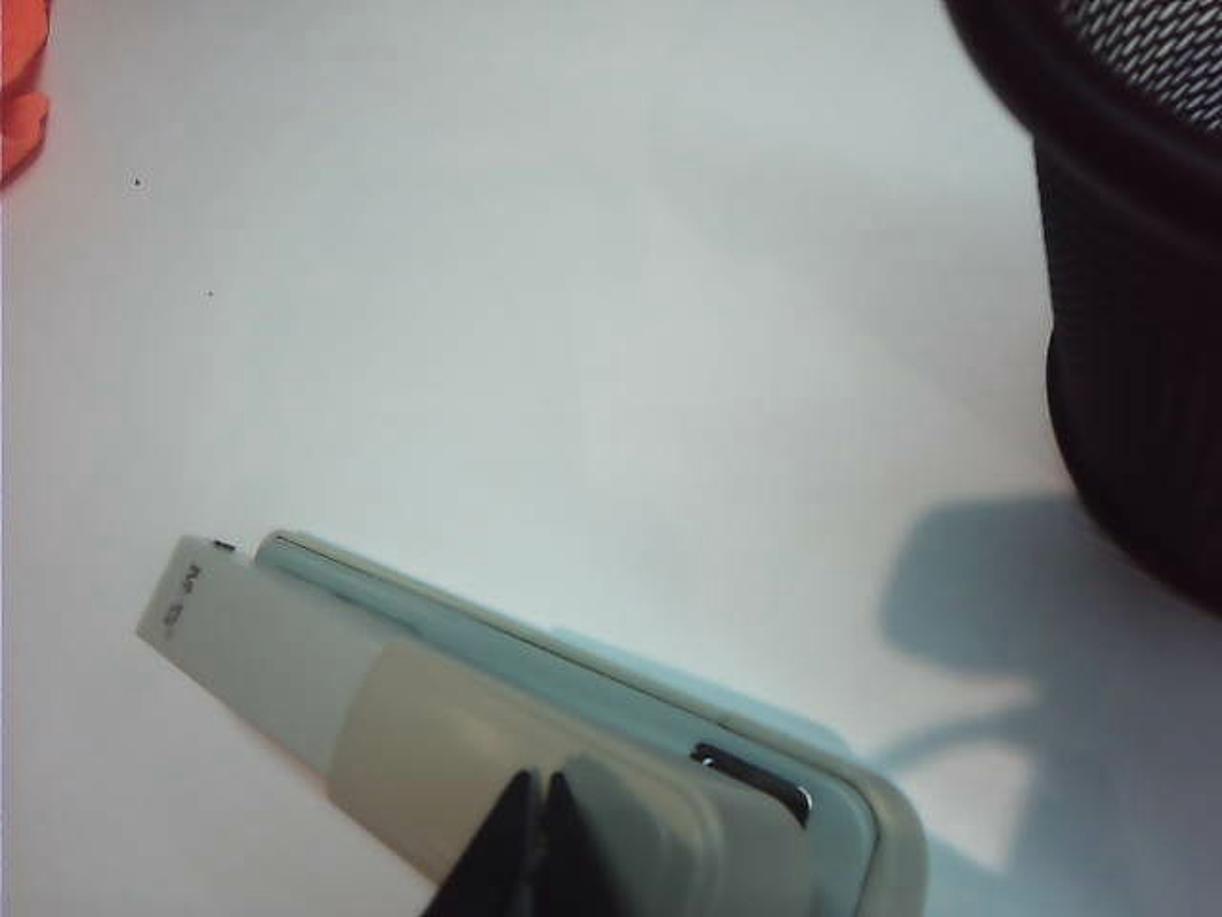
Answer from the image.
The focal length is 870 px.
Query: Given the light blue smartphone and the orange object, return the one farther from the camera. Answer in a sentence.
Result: From the camera's viewpoint, the farther of the light blue smartphone and the orange object is the orange object.
